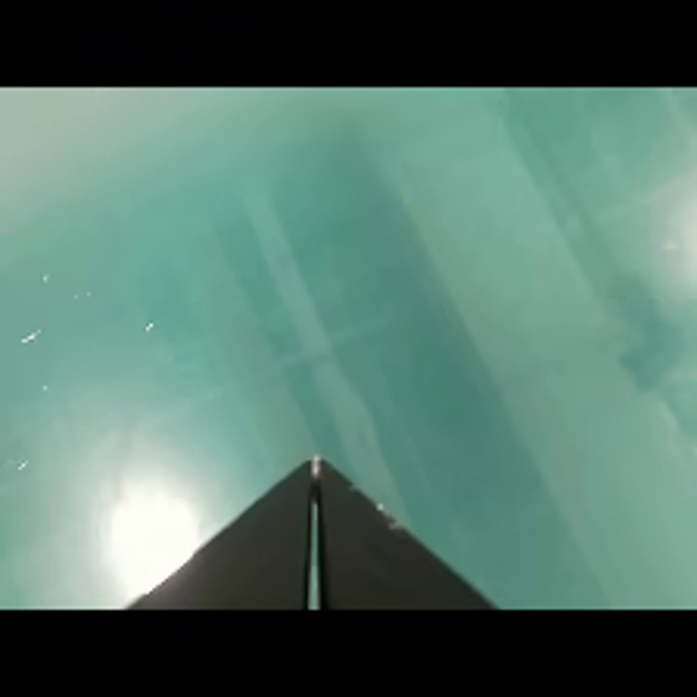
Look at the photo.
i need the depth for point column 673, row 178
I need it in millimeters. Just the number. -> 488
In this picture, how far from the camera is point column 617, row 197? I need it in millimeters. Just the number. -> 487
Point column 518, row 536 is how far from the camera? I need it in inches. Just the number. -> 17.2
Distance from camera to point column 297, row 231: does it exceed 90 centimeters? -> No
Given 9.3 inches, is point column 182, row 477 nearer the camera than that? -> No
